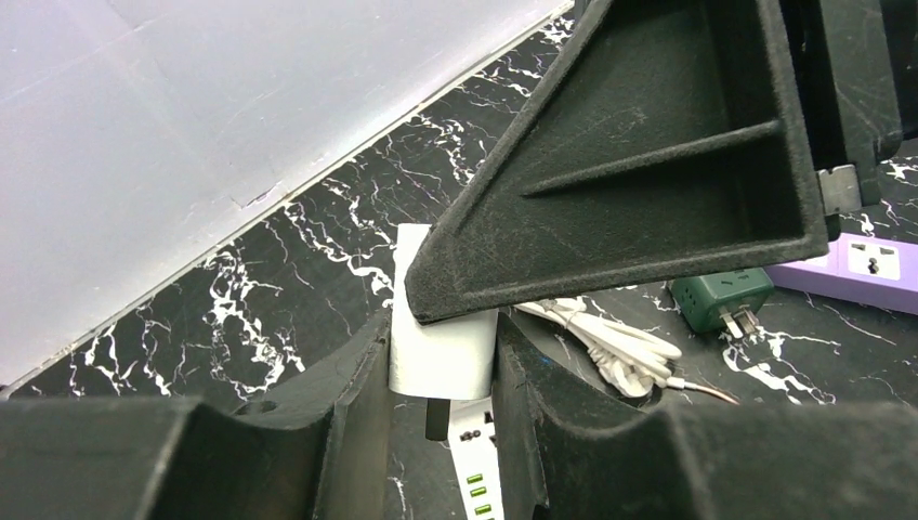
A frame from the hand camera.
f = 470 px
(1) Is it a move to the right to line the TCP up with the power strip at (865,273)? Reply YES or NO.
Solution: YES
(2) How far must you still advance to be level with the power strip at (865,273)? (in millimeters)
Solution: 156 millimeters
